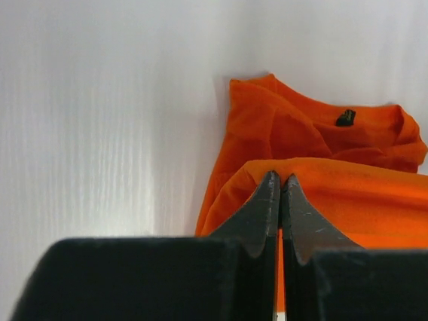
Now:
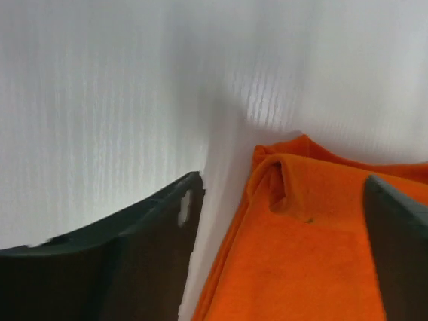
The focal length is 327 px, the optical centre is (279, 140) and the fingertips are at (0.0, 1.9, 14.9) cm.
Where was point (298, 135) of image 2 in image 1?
[265, 74]
